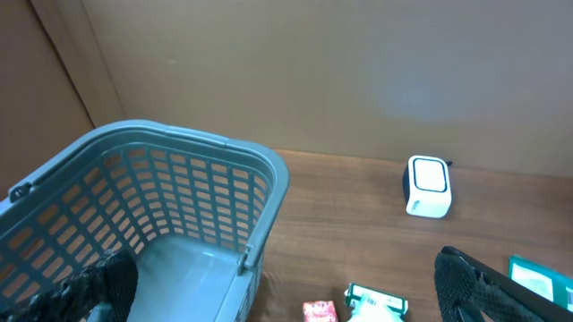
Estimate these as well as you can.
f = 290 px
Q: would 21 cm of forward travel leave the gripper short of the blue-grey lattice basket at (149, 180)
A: Yep
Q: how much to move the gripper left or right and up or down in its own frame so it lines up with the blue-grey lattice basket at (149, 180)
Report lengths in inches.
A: Left: 8.9 in, down: 6.5 in
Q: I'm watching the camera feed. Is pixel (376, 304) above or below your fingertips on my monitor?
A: Below
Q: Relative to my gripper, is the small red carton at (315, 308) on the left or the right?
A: Right
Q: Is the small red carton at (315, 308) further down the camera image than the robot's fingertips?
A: Yep
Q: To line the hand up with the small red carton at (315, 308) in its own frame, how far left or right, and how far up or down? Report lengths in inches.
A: Right: 1.8 in, down: 14.0 in
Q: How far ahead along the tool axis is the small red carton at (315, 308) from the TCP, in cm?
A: Around 25.2 cm
